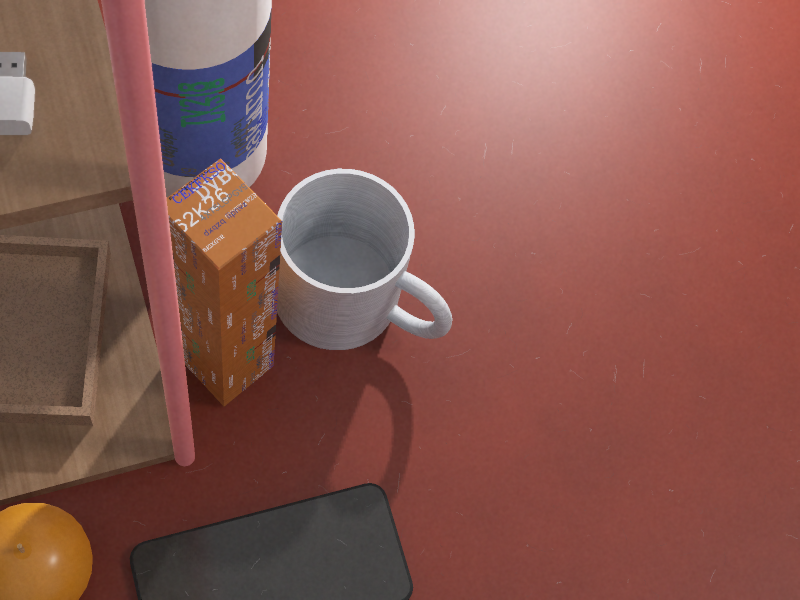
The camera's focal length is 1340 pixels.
> camera distance: the mug at pixel (349, 251) less than the box at pixel (225, 279)? Yes or no?
no
> So which is further, the spot at pixel (236, 253) or the spot at pixel (1, 405)?
That would be the spot at pixel (1, 405).
> Distance from the box at pixel (225, 279) to the spot at pixel (282, 135)?
My estimate is 0.253 m.
> Find the distance between the spot at pixel (121, 213) and the camera.
The depth is 0.818 m.
> Report the point-to-point distance between the mug at pixel (349, 251) and the spot at pixel (666, 557).
0.261 m
> Could you estimate how far the spot at pixel (282, 135) is from the camera?
It's roughly 0.852 m from the lens.
> Please tell me the depth of the spot at pixel (666, 557) as seen from the camera.
Estimated at 0.769 m.
> Taking 2 m as the threshold, is the spot at pixel (365, 500) beyond it from the camera? Yes or no?
no
